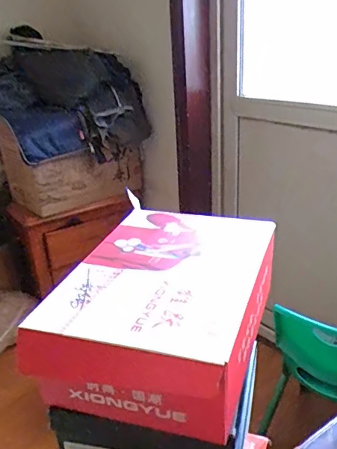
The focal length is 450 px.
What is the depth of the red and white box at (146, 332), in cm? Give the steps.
Edge pixels: (20, 323), (246, 373)
Real size ≈ 30.9 cm
Size in pixels = sqrt((246 - 20)^2 + (373 - 323)^2) = 231 px
Depth = focal length * real size / size in pixels = 450 * 30.9 / 231 = 60.2 cm
